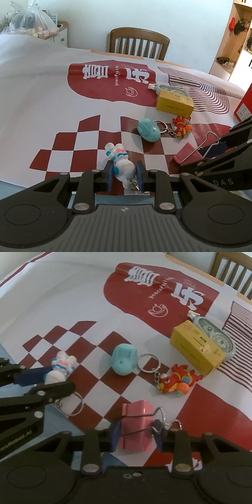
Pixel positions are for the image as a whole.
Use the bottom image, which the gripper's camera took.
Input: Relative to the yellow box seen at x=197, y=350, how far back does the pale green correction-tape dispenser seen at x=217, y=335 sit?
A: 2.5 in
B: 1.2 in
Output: B
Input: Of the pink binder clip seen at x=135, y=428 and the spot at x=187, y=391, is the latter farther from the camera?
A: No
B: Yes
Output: B
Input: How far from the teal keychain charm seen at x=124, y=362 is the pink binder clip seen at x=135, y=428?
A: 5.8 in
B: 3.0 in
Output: B
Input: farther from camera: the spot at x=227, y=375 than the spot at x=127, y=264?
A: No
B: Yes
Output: A
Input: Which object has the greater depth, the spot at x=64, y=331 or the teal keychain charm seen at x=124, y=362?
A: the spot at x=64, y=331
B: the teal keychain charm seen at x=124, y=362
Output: A
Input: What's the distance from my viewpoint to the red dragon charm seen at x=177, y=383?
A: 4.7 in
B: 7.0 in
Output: B
